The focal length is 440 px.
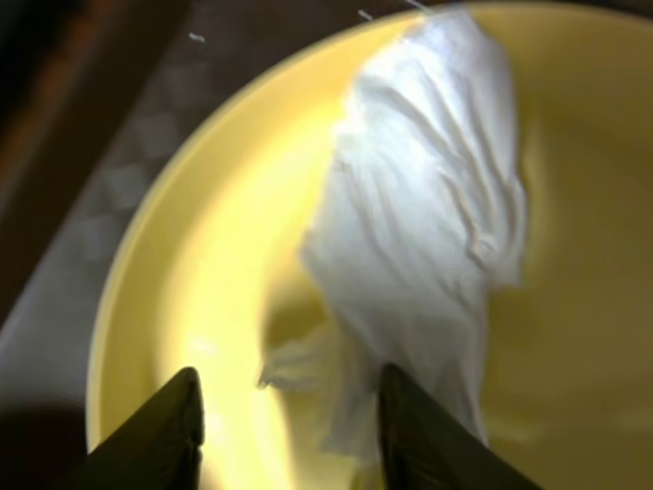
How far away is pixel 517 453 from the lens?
0.120 m

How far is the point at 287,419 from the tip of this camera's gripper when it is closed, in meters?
0.030

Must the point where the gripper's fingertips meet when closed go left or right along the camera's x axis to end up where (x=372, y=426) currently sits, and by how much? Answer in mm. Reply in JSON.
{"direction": "right", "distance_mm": 21}

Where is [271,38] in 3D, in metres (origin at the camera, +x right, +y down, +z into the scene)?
(-0.016, -0.060, 0.128)

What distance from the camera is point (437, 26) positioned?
10.5 cm

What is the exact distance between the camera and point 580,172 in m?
0.122

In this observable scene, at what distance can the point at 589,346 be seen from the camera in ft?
0.399

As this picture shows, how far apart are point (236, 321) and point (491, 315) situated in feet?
0.226

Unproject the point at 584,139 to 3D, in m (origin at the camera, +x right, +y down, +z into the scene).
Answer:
(0.065, -0.027, 0.118)

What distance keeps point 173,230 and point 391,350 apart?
64 mm

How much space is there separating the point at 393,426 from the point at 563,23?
9.6 centimetres

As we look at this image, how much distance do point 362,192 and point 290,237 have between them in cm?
2.3

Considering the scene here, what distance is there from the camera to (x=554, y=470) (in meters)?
0.120

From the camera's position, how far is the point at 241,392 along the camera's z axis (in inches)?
4.75

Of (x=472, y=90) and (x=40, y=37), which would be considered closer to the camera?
(x=472, y=90)

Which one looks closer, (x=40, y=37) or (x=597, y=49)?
(x=597, y=49)

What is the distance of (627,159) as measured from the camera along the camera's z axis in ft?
0.386

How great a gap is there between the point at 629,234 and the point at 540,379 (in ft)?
0.145

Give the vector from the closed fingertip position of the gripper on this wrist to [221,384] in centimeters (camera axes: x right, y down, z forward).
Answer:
(-1.9, 0.4, 2.6)

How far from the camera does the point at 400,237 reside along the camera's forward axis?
0.370 feet

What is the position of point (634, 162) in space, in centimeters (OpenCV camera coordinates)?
(7.6, -2.1, 11.7)

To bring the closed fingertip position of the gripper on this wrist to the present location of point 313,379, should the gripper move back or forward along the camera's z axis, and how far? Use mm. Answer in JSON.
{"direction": "forward", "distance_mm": 25}

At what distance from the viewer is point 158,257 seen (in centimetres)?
11.3

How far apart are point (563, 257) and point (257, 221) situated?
0.269 feet
